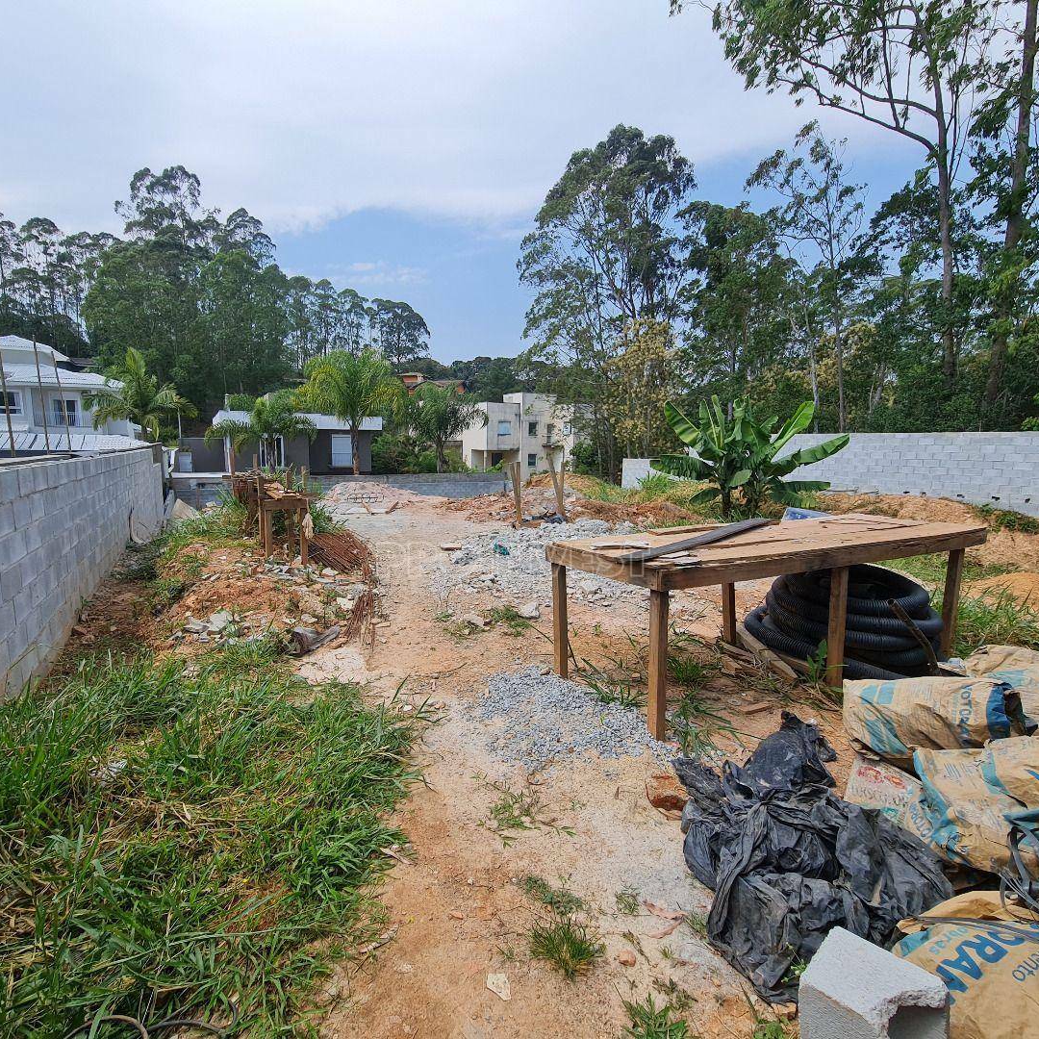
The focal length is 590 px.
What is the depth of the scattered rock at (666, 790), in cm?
308.6
